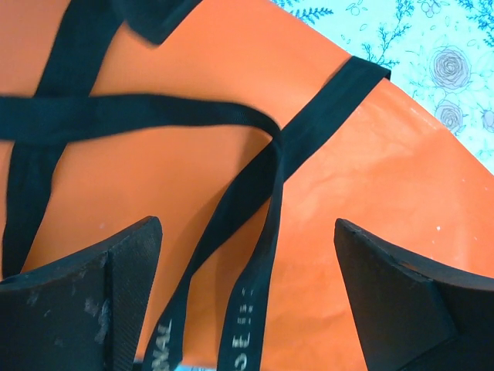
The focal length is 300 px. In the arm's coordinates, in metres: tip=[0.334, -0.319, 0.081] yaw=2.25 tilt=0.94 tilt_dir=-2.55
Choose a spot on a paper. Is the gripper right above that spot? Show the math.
Paper: pixel (193, 185)
Going straight down, the gripper lands at: (239, 220)
Offset right in the image: about -0.028 m
Offset up in the image: about 0.020 m
Image right, in the arm's axes = (cos(yaw), sin(yaw)) = (cos(2.25), sin(2.25)) = (-0.628, 0.778)
Image up, in the arm's axes = (-sin(yaw), cos(yaw)) = (-0.778, -0.628)
Move = offset right * image right + offset up * image up = -0.028 * (-0.628, 0.778) + 0.020 * (-0.778, -0.628) = (0.002, -0.034) m
Target = tip + move = (0.334, -0.319) + (0.002, -0.034) = (0.336, -0.353) m
Distance to move = sqrt(0.002^2 + (-0.034)^2) = 0.034 m
Lined up (within 0.02 m)? 0.034 >= 0.02, so no
